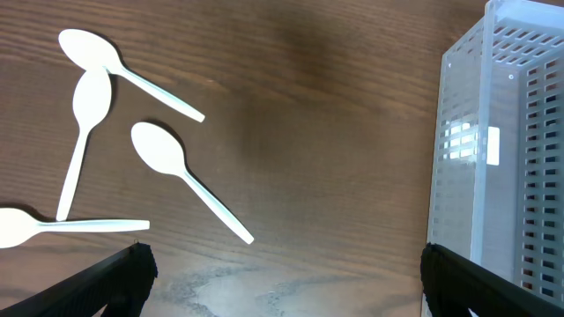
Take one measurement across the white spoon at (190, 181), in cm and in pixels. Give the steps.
Physical size: about 17.4 cm
Edges: (134, 125), (251, 242)
Size in pixels = sqrt((251 - 134)^2 + (242 - 125)^2) = 165 px
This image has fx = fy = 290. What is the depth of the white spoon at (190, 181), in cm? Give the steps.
Depth = focal length * physical size / size in pixels = 290 * 17.4 / 165 = 30.6 cm
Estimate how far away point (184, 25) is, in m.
0.322
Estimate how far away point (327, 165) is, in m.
0.316
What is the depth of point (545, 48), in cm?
30.5
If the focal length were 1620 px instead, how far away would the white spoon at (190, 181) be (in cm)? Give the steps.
Depth = focal length * physical size / size in pixels = 1620 * 17.4 / 165 = 170.8 cm
